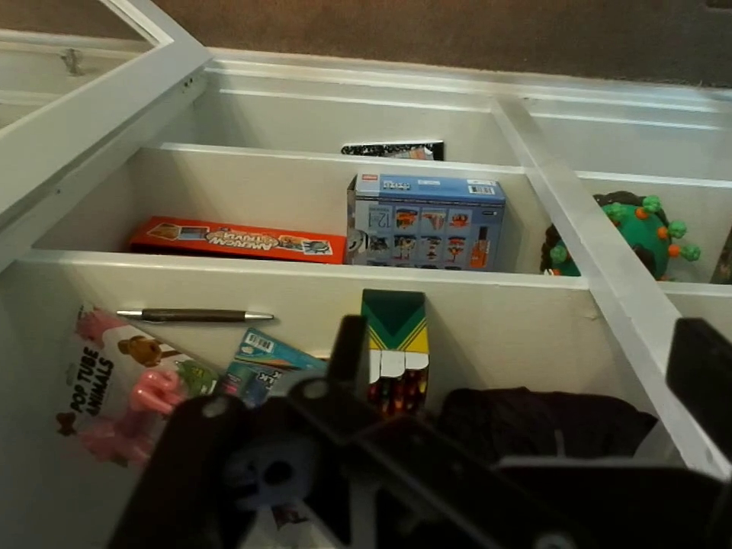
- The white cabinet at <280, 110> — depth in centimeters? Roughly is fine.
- Looking through the camera, the white cabinet at <280, 110> is about 99 cm away.
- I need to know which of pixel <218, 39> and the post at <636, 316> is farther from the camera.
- Comparing how far pixel <218, 39> and the post at <636, 316> are from the camera, the farther is pixel <218, 39>.
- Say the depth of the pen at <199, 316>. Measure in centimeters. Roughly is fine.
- Looking through the camera, the pen at <199, 316> is about 51 cm away.
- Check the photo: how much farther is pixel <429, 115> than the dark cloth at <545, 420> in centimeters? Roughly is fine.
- From the viewpoint, pixel <429, 115> is farther than the dark cloth at <545, 420> by approximately 46 cm.
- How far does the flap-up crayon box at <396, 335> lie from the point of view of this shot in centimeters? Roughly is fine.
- Seen from the camera, the flap-up crayon box at <396, 335> lies at a depth of 46 cm.
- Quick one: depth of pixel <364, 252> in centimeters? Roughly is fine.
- Pixel <364, 252> is at a depth of 73 cm.
